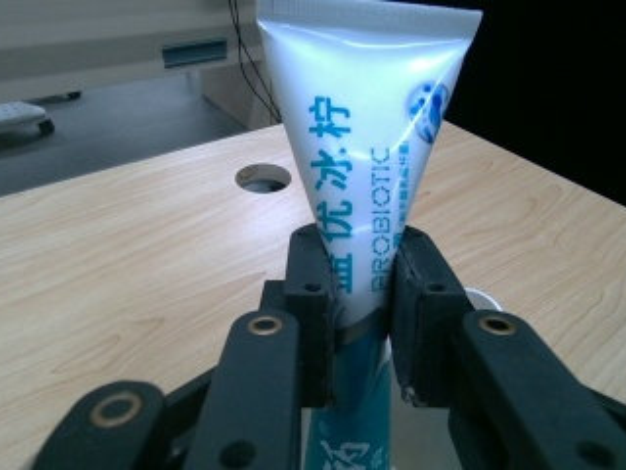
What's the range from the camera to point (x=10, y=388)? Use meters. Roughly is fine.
0.21
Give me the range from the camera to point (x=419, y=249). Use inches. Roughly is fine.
4
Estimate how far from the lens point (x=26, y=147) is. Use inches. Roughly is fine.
57
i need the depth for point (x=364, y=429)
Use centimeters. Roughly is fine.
9
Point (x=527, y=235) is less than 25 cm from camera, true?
No.
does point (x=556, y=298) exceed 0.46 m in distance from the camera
No.
